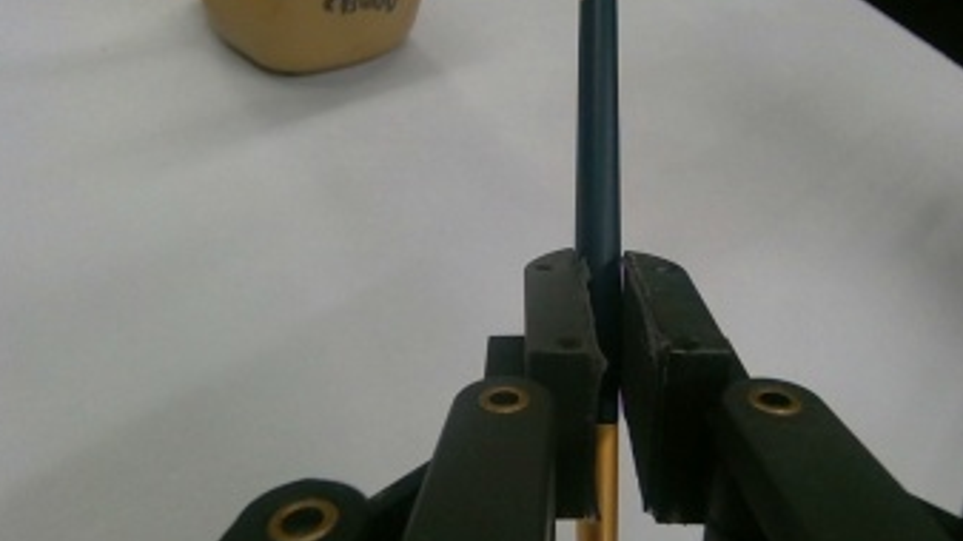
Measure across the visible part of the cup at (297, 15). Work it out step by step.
True size ≈ 7.5 cm
Endpoints: (209, 15), (414, 15)
Size in pixels = 414 − 209 = 205 px
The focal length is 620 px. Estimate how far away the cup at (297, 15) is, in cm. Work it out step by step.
Distance = focal length × true size / size in pixels = 620 × 7.5 / 205 = 22.7 cm
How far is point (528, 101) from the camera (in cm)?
27.2
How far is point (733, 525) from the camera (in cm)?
7.3
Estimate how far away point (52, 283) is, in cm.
16.3
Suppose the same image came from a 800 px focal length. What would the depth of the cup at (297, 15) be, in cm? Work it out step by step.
Distance = focal length × true size / size in pixels = 800 × 7.5 / 205 = 29.3 cm
